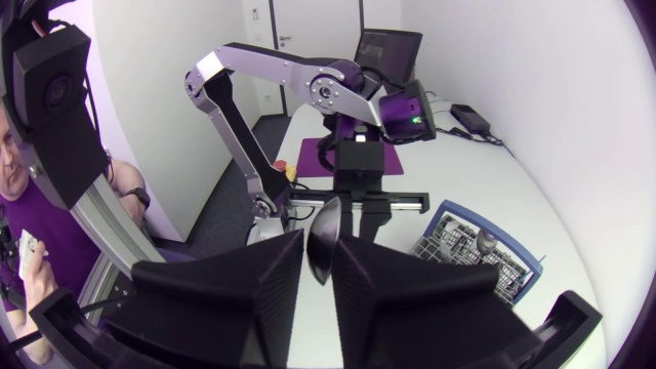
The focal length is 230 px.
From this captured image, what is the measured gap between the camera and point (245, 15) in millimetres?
2226

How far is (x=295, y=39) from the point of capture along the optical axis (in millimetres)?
2417

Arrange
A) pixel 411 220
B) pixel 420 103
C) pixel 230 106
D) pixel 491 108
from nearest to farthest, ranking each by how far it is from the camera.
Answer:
pixel 420 103 → pixel 230 106 → pixel 411 220 → pixel 491 108

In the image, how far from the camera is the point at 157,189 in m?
1.121

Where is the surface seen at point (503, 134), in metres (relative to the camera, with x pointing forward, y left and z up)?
(0.818, -0.855, 0.176)

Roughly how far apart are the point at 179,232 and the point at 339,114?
4.812ft

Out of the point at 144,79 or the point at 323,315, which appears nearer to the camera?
the point at 323,315

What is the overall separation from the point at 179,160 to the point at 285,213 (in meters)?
1.190

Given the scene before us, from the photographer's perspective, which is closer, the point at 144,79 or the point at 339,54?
the point at 144,79

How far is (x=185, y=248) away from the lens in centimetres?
134.0

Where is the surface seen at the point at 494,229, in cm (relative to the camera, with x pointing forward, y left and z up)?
(25.3, -24.8, -8.0)

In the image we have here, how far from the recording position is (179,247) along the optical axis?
134.2 centimetres

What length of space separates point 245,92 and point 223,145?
0.828 meters

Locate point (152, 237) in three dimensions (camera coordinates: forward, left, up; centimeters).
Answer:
(136.6, 123.9, -48.1)

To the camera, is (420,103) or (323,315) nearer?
(420,103)

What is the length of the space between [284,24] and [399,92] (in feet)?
8.807

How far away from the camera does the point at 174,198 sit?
4.209ft

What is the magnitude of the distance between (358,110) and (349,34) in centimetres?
260.3

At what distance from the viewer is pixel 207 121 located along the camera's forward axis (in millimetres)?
1694

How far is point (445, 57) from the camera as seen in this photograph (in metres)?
1.281

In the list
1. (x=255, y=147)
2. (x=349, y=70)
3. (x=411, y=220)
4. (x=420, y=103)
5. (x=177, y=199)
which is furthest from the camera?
(x=177, y=199)

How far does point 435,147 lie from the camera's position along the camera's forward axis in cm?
83.6

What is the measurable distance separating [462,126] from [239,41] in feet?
7.646
